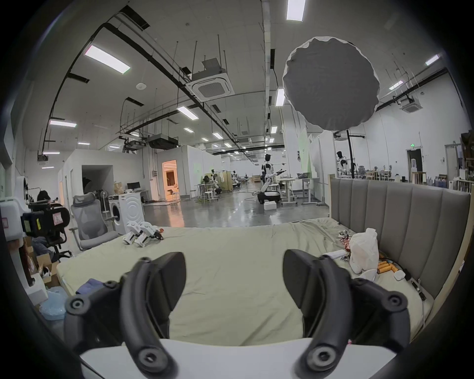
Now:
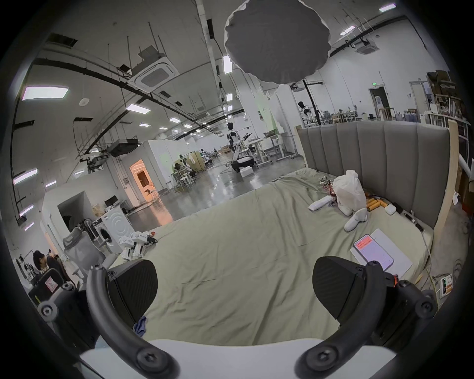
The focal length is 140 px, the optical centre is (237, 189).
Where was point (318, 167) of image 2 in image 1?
[341, 220]
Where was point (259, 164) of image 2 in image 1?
[284, 202]
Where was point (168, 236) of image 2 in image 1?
[175, 239]
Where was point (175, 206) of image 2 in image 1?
[191, 214]
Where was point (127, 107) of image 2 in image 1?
[178, 108]
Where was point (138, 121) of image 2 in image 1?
[184, 124]
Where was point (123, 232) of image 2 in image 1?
[134, 217]
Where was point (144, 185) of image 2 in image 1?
[169, 184]
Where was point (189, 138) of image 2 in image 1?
[226, 156]
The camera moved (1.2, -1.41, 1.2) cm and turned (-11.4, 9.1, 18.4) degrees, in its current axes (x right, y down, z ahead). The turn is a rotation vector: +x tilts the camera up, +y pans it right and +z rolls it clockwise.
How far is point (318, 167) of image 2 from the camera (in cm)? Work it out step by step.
Same point in image 1: (341, 220)
Lens distortion: too large to triangulate
Estimated depth ~ 96.9 cm
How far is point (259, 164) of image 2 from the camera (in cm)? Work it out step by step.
Same point in image 1: (284, 202)
Lens distortion: small
With the camera's turn undone = (284, 202) rotated by (11.4, -9.1, -18.4) degrees = (258, 163)
Disparity in x = 258 - 259 = -1 px, too small to triangulate
Estimated depth ~ 401.6 cm
